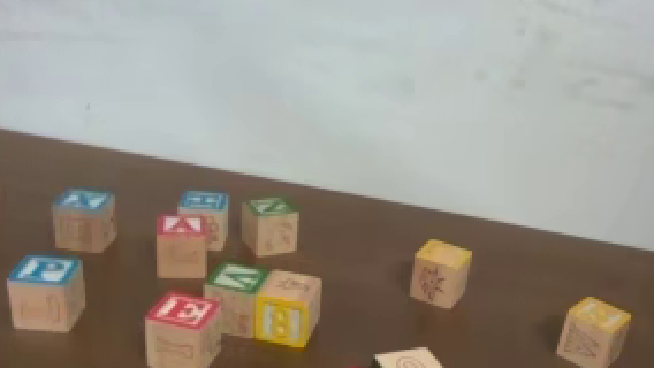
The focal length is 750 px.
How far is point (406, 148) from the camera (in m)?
0.613
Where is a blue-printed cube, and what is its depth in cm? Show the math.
Position in the image: (49, 284)
Endpoints: (46, 256), (46, 330)
Span in the image = 330 - 256 = 74 px
True span ~ 4.1 cm
Depth = focal length * true span / span in the image = 750 * 4.1 / 74 = 41.6 cm
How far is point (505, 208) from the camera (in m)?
0.625
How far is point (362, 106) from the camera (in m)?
0.602
